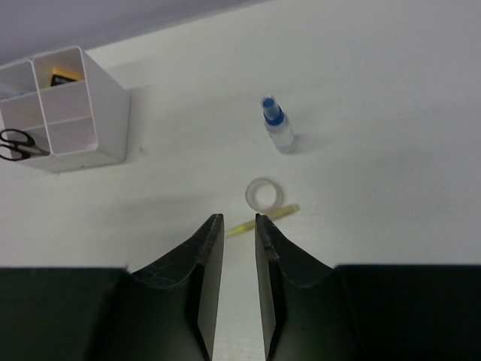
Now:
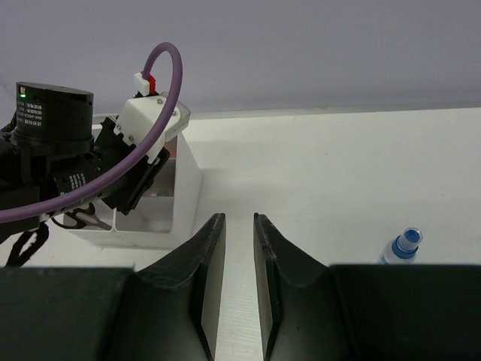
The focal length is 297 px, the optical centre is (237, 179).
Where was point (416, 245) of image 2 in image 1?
[275, 111]
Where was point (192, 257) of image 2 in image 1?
on the gripper
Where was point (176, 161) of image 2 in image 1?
[86, 82]
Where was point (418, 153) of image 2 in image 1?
[319, 31]
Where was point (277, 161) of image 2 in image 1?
[194, 67]
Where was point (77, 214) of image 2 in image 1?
[19, 147]
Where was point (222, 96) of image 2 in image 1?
[137, 12]
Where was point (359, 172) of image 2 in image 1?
[265, 62]
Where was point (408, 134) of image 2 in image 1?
[311, 15]
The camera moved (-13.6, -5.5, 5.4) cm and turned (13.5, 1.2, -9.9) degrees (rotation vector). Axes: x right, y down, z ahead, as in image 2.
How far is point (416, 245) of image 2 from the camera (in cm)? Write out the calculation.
In image 1: (275, 111)
Lens distortion: small
With the camera's turn undone = (275, 111) rotated by (-13.5, -1.2, 9.9) degrees = (273, 189)
Shift in x = 273 - 416 = -143 px
Pixels from centre = 273 - 237 = 36 px
Depth = (focal length * move right - pixels from centre * move ahead) / shift = (297 * (-13.6) - 36 * 5.4) / (-143) = (-4039.2 - 194.4) / (-143) = -4233.6 / (-143) = 29.6 cm
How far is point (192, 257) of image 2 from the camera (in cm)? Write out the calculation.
In image 1: it moves with the camera, so can't triangulate
Estimated depth ~ 8.8 cm
